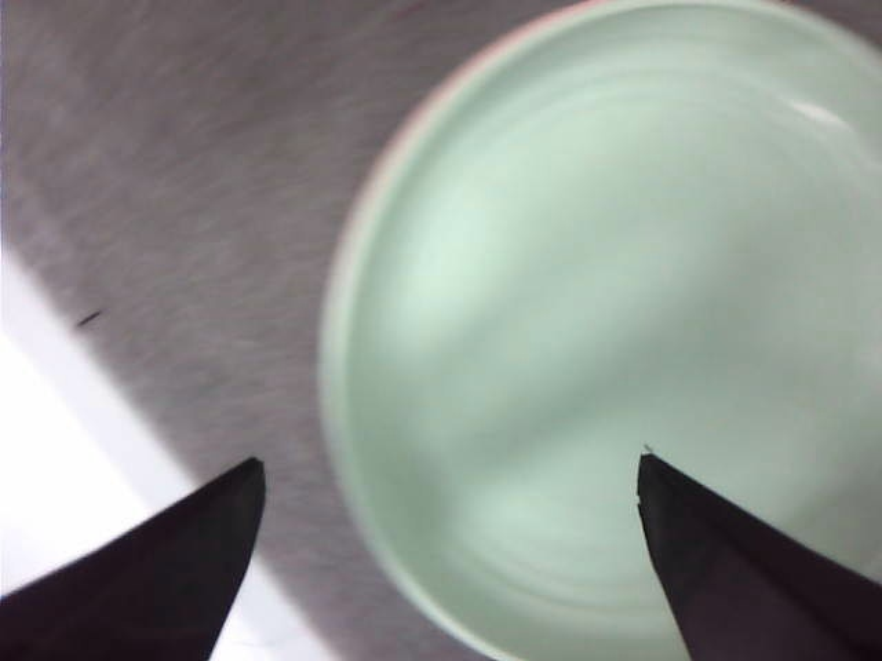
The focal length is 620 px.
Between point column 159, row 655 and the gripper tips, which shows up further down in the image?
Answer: Point column 159, row 655.
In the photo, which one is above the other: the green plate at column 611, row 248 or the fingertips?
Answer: The green plate at column 611, row 248.
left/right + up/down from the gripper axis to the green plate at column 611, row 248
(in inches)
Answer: Right by 2.0 in, then up by 0.9 in.
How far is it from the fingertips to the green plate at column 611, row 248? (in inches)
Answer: Roughly 4.4 in.
